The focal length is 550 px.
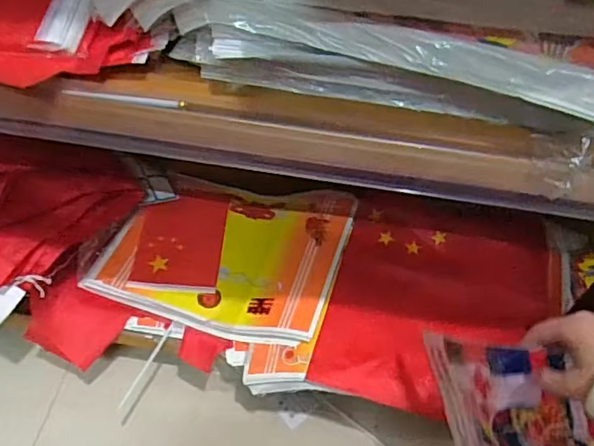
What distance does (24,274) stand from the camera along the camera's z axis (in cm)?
74.9

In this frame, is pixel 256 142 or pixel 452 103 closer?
pixel 452 103

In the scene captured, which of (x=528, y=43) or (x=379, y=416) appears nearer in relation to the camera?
(x=528, y=43)

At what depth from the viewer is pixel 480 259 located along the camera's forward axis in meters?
0.827

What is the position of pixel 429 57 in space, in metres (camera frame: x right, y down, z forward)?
(0.101, -0.126, 0.420)

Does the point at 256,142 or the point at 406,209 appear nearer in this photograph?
the point at 256,142

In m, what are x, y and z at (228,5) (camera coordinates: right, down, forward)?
(-0.055, -0.175, 0.446)

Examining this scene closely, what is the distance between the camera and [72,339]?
32.40 inches

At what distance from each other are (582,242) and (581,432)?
24.81 inches

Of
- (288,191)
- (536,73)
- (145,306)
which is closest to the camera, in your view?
(536,73)

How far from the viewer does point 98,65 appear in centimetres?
47.9

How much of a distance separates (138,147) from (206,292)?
1.129 ft

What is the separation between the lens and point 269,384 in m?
0.756

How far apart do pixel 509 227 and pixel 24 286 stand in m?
0.727

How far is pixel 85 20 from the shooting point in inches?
19.05

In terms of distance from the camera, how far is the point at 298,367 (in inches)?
29.18

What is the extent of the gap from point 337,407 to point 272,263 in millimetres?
265

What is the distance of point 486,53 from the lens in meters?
0.409

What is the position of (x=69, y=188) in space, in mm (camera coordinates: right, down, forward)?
(-349, -52, 847)

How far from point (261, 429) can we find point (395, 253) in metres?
0.348

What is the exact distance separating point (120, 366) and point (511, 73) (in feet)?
2.500

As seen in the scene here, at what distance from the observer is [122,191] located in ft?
2.975

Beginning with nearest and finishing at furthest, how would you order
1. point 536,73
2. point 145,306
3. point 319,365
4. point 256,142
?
point 536,73 → point 256,142 → point 319,365 → point 145,306
